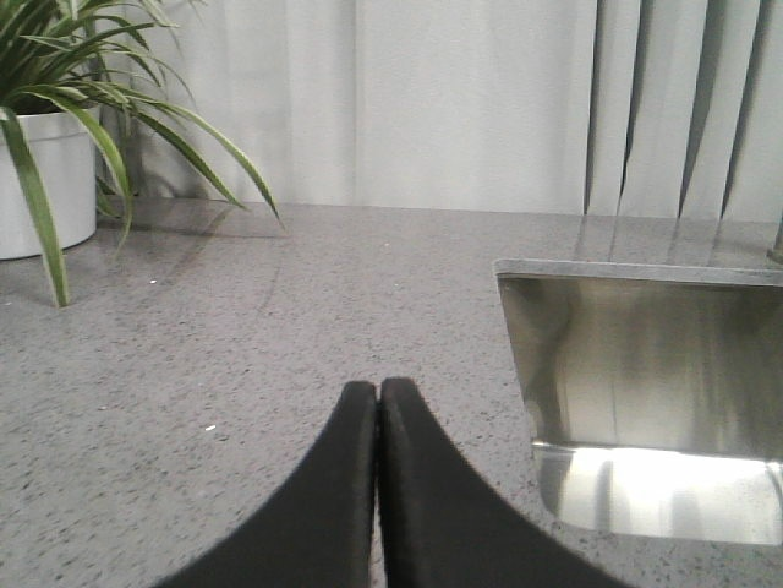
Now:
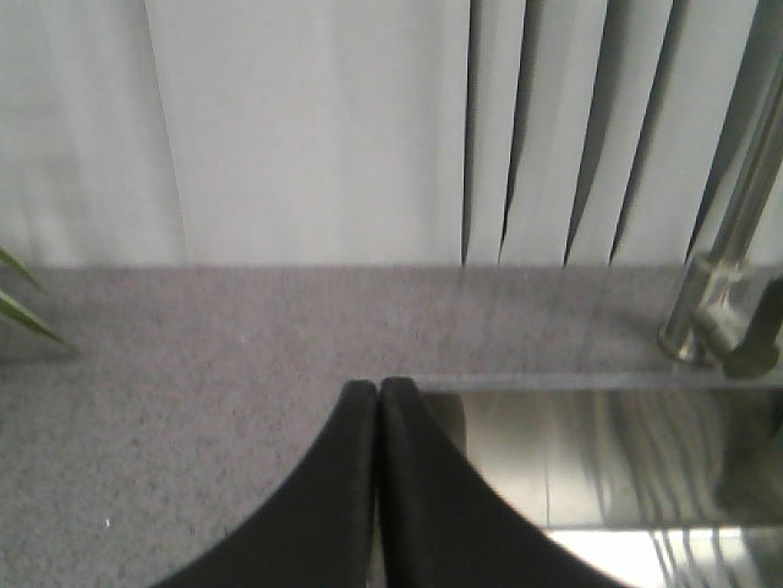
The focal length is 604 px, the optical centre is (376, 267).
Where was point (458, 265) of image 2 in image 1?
[580, 214]
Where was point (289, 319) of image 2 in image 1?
[440, 230]
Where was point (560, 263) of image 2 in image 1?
[675, 216]
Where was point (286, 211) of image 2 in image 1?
[438, 160]
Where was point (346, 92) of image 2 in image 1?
[495, 59]
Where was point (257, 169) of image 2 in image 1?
[419, 122]
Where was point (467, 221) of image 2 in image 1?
[590, 173]
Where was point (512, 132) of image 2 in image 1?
[630, 93]
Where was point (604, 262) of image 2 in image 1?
[716, 216]
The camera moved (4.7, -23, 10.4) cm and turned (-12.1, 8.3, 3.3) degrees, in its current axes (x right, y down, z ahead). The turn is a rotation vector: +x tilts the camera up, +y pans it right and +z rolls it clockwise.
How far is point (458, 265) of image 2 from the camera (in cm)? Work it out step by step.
Match in image 1: (580, 214)
Lens distortion: small
Without the rotation = (580, 214) rotated by (12.1, -8.3, -3.3) degrees = (486, 76)
Parallax in y = 76 - 265 = -189 px
Pixels from centre = 76 - 267 = -191 px
Depth = (focal length · move down - pixels from centre · move ahead) / parallax = (604 · (-23) - (-191) · 10.4) / (-189) = (-13892 - (-1986.4)) / (-189) = -11905.6 / (-189) = 63.0 cm
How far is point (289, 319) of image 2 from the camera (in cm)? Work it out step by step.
Match in image 1: (440, 230)
Lens distortion: small
Without the rotation = (440, 230) rotated by (12.1, -8.3, -3.3) degrees = (347, 97)
Parallax in y = 97 - 319 = -222 px
Pixels from centre = 97 - 267 = -170 px
Depth = (focal length · move down - pixels from centre · move ahead) / parallax = (604 · (-23) - (-170) · 10.4) / (-222) = (-13892 - (-1768)) / (-222) = -12124 / (-222) = 54.6 cm
